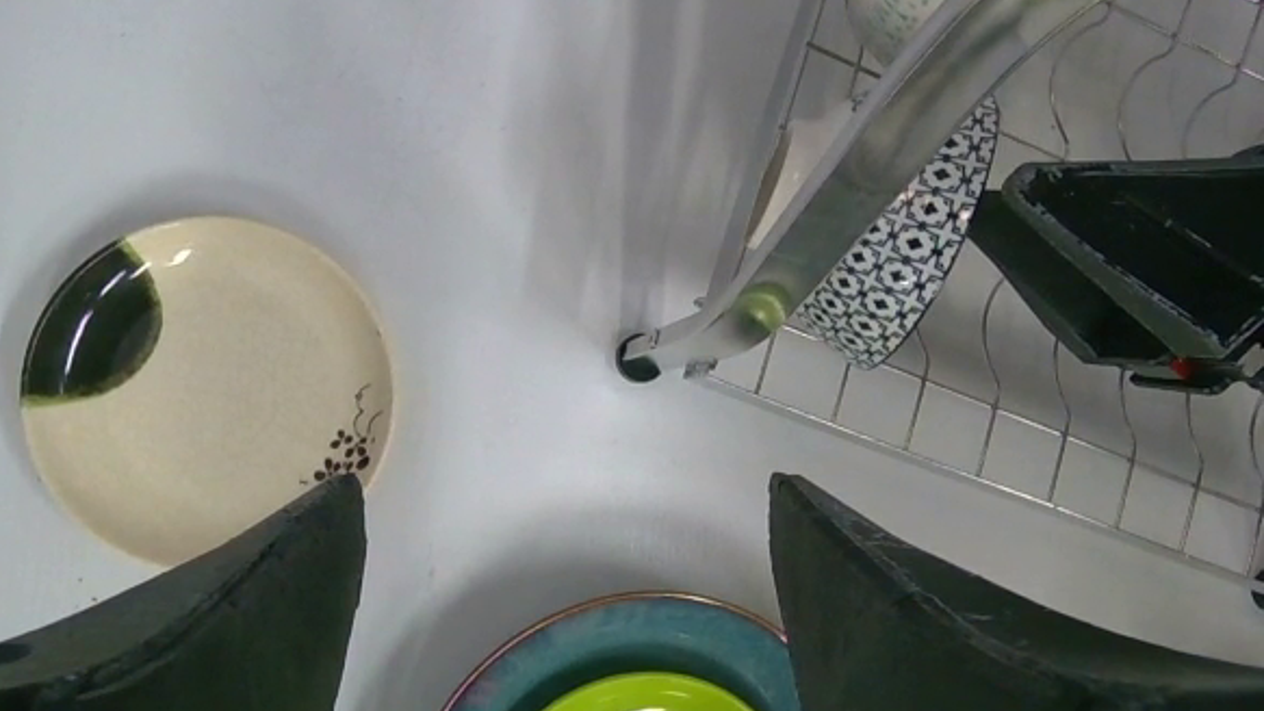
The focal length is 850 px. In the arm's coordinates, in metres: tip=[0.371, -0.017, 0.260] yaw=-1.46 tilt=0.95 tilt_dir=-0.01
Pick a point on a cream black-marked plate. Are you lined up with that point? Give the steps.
Cream black-marked plate: at (207, 376)
Going straight down, the gripper lands at: (485, 461)
Gap right in the image ~ -0.123 m
Gap up in the image ~ 0.040 m
Image right, in the arm's axes = (cos(yaw), sin(yaw)) = (cos(-1.46), sin(-1.46)) = (0.111, -0.994)
Image up, in the arm's axes = (-sin(yaw), cos(yaw)) = (0.994, 0.111)
Move = gap right * image right + gap up * image up = -0.123 * (0.111, -0.994) + 0.040 * (0.994, 0.111) = (0.026, 0.127) m
New position = tip + move = (0.371, -0.017) + (0.026, 0.127) = (0.397, 0.110) m
Distance to move = sqrt(0.026**2 + 0.127**2) = 0.130 m
Lined up (within 0.02 m)? 0.130 >= 0.02, so no
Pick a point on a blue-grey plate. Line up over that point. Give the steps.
Blue-grey plate: at (688, 636)
Going straight down, the gripper lands at: (485, 461)
Gap right in the image ~ 0.091 m
Gap up in the image ~ -0.081 m
Image right, in the arm's axes = (cos(yaw), sin(yaw)) = (cos(-1.46), sin(-1.46)) = (0.111, -0.994)
Image up, in the arm's axes = (-sin(yaw), cos(yaw)) = (0.994, 0.111)
Move = gap right * image right + gap up * image up = 0.091 * (0.111, -0.994) + (-0.081) * (0.994, 0.111) = (-0.070, -0.099) m
New position = tip + move = (0.371, -0.017) + (-0.070, -0.099) = (0.301, -0.116) m
Distance to move = sqrt((-0.070)**2 + (-0.099)**2) = 0.121 m
Lined up already (within 0.02 m)? 0.121 >= 0.02, so no
